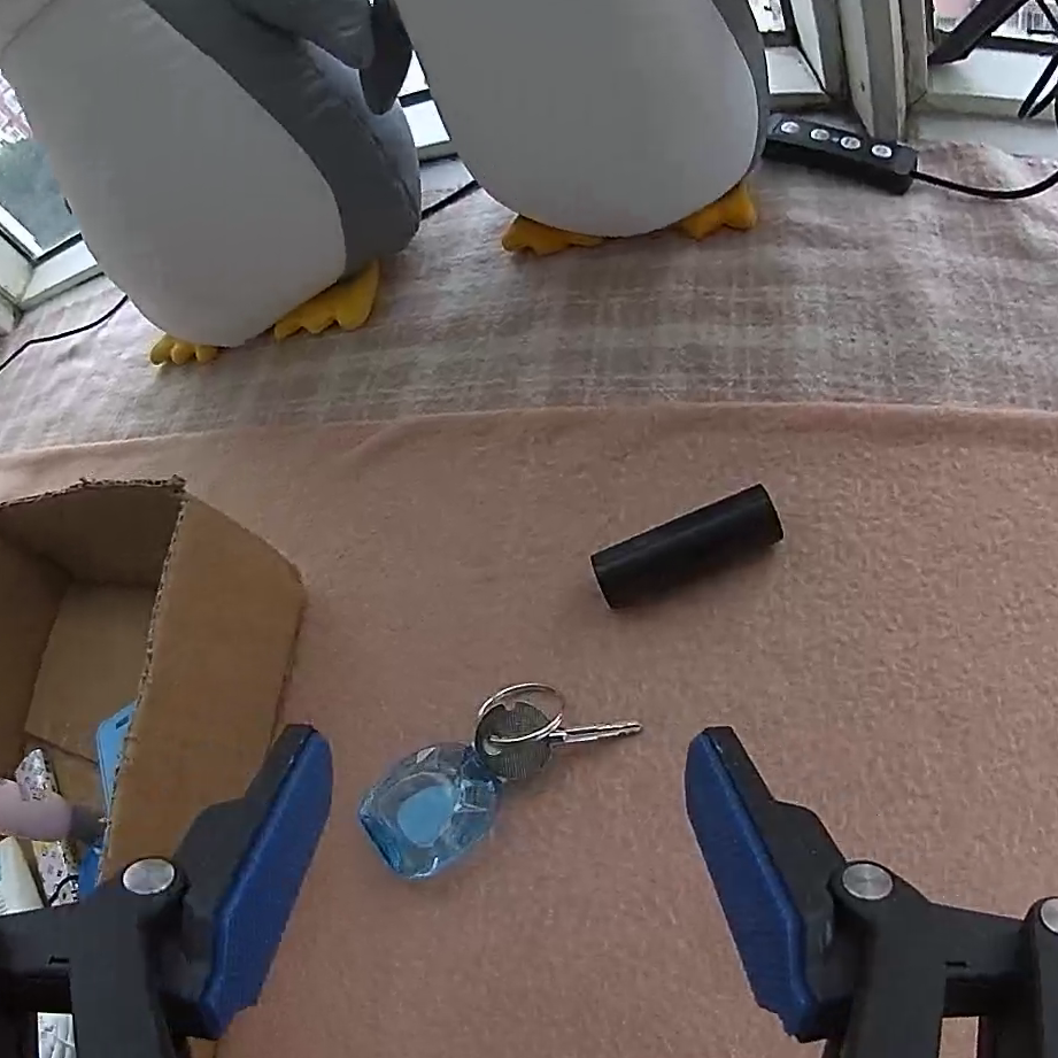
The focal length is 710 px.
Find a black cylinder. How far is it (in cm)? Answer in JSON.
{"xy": [741, 526], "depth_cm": 18.0}
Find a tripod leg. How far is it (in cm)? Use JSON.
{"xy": [964, 33], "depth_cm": 19.3}
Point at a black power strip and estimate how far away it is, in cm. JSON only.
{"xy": [831, 147], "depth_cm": 23.4}
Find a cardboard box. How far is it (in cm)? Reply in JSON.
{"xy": [90, 599], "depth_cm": 28.5}
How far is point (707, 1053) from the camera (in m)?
0.137
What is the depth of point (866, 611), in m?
0.170
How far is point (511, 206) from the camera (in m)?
0.262
